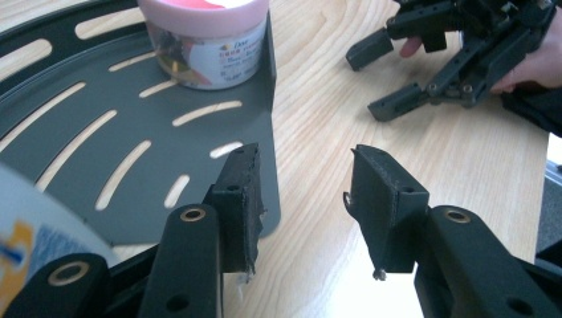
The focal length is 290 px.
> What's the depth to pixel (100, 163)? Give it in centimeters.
19.1 cm, roughly.
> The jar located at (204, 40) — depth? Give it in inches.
That's 7.7 in.
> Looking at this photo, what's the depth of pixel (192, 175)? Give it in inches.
It's 7.7 in away.
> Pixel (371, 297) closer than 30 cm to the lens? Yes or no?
yes
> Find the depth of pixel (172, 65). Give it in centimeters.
It's 22.0 cm away.
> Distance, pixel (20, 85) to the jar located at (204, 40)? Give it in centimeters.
About 14.5 cm, straight-line.
